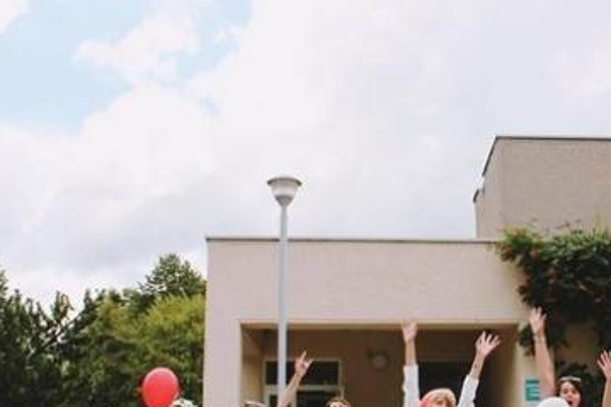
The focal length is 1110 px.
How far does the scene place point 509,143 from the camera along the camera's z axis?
20625mm

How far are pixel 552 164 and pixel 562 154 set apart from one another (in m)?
0.28

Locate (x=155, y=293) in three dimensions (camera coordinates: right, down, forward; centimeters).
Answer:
(-654, 398, 4914)

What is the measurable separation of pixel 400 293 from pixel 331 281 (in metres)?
1.13

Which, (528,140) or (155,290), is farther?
(155,290)

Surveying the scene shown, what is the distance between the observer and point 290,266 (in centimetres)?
1768

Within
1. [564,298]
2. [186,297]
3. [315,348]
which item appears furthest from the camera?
[186,297]

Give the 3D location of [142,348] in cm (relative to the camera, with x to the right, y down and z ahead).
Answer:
(-542, 483, 3720)

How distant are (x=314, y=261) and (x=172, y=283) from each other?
33.3 metres

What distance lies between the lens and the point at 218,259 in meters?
17.7

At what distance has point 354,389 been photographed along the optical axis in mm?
19990

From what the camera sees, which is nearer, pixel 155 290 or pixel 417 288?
pixel 417 288

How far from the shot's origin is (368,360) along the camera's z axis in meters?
20.1

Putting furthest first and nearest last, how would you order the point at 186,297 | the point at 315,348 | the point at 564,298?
1. the point at 186,297
2. the point at 315,348
3. the point at 564,298

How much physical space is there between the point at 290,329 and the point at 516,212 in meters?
4.82

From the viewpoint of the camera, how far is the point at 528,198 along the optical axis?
20383mm

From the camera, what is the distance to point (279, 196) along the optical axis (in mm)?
14488

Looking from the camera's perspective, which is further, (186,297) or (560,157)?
(186,297)

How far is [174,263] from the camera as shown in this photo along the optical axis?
51.6m

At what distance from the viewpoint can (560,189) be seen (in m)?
20.4

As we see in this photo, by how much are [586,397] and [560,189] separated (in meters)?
5.01

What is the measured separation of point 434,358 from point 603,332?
4093 millimetres

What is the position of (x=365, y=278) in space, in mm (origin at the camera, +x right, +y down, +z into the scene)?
(952, 1196, 17676)
